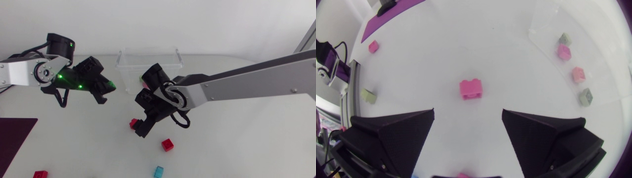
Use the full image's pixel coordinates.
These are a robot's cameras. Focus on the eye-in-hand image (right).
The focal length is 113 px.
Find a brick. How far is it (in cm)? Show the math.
Position in the image: (471, 89)
Opposite edges: (459, 90), (481, 87)
Apparent size = √((481 − 459)² + (90 − 87)²) = 22 px
Real size ≈ 3.1 cm
Depth = focal length × real size / apparent size = 113 × 3.1 / 22 = 15.9 cm
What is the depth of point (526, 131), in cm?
6.2
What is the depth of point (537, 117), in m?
0.061
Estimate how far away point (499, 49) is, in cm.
21.9
